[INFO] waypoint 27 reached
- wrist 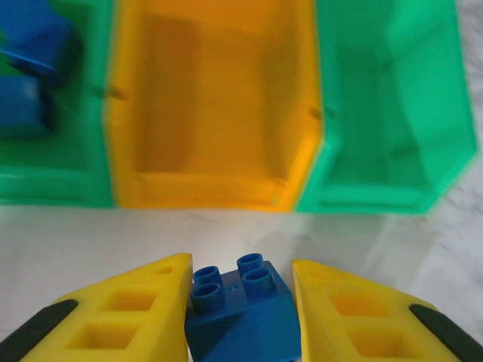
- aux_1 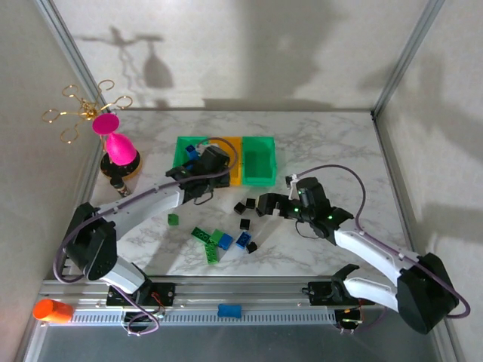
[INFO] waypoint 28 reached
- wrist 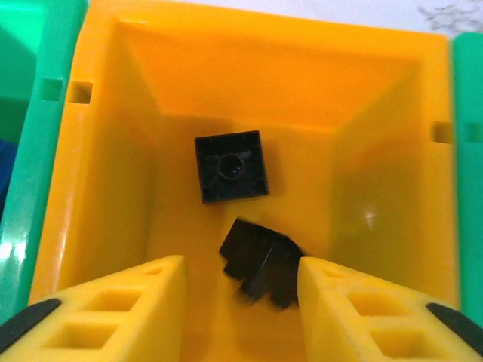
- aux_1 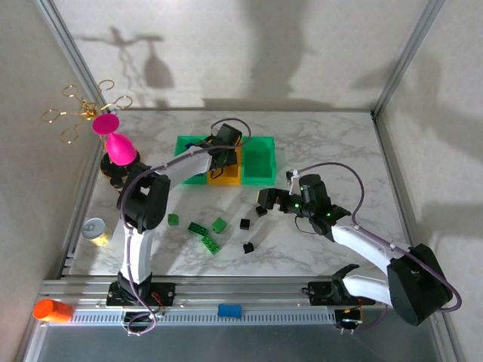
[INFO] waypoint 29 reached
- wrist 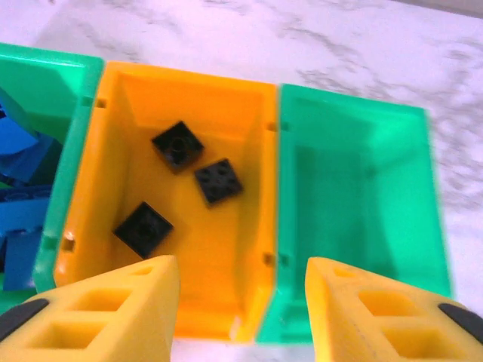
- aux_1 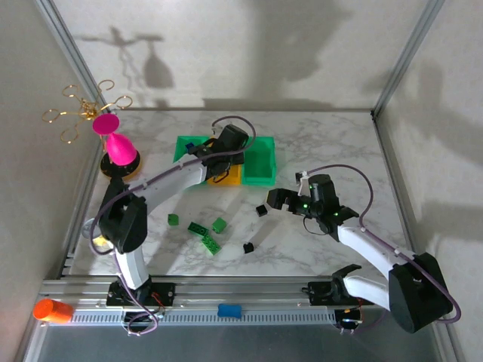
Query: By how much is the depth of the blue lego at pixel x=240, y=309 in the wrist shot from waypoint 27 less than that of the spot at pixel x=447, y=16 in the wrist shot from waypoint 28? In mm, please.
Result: 109 millimetres.
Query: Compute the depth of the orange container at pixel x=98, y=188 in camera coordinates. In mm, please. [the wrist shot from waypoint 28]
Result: 92 millimetres.
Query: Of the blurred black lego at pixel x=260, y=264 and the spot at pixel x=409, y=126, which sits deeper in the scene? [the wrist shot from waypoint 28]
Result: The blurred black lego at pixel x=260, y=264.
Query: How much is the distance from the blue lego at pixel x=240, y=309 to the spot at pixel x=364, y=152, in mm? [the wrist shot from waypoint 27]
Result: 233 millimetres.
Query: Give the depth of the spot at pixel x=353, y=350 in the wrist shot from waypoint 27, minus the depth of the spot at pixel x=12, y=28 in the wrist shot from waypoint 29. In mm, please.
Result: -226 millimetres.
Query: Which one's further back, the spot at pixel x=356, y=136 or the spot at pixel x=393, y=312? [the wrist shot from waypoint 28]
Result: The spot at pixel x=356, y=136.
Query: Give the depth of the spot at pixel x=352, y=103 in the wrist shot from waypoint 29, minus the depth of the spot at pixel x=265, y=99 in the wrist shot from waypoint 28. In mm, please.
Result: 86 millimetres.
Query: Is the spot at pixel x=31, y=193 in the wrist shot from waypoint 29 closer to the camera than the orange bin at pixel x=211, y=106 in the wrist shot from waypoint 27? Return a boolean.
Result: True
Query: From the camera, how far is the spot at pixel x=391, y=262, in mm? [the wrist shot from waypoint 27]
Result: 263 millimetres.
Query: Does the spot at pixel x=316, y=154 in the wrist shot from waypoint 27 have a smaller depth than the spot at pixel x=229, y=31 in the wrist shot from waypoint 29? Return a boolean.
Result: True
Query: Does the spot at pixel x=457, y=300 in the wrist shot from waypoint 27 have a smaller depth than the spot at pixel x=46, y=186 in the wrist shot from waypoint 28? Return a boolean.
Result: False
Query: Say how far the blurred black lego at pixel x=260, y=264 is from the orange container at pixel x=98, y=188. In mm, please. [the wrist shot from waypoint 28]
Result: 74 millimetres.
